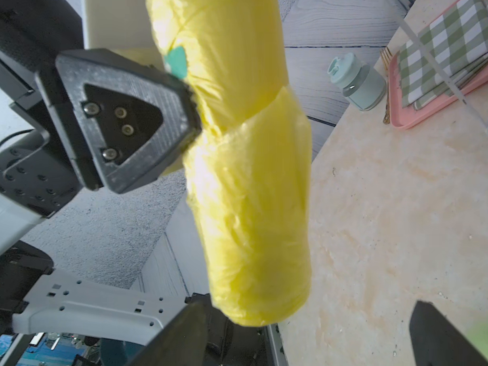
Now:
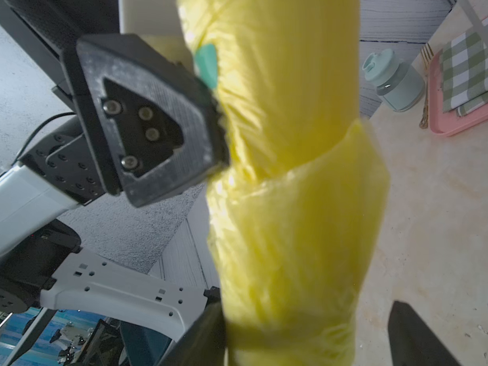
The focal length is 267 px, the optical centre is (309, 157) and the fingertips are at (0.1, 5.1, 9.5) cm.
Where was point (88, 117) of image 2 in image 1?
[67, 121]
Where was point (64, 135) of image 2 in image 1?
[21, 149]
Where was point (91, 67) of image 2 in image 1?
[72, 77]
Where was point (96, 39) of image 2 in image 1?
[74, 53]
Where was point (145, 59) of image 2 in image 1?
[123, 64]
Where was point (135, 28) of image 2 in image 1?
[100, 44]
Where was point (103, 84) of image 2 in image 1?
[84, 89]
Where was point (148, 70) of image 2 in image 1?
[127, 72]
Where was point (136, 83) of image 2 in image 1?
[117, 83]
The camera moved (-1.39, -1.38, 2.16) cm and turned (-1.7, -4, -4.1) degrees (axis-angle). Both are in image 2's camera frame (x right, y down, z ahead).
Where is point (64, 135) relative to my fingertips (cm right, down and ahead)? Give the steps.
Same point in image 1: (21, 149)
Lens distortion: small, but non-square pixels can throw off triangulation
Depth by eye ≈ 20.4 cm
Right of the camera = (x - centre x) · depth / focal length = (64 - 309) · 20.4 / 267 = -18.7 cm
Down from the camera = (y - centre y) · depth / focal length = (135 - 157) · 20.4 / 267 = -1.7 cm
Offset = (right, down, depth) - fingertips = (-18.7, -1.7, 20.4) - (0.1, 5.1, 9.5) = (-18.8, -6.8, 10.9) cm
Between the fingers? no
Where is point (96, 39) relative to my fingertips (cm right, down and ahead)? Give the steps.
Same point in image 1: (74, 53)
Lens distortion: small, but non-square pixels can throw off triangulation
Depth by eye ≈ 9.5 cm
Right of the camera ≈ -7.6 cm
Down from the camera ≈ -3.9 cm
Offset = (right, down, depth) - fingertips = (-7.6, -3.9, 9.5) - (0.1, 5.1, 9.5) = (-7.7, -9.0, 0.0) cm
Between the fingers? no
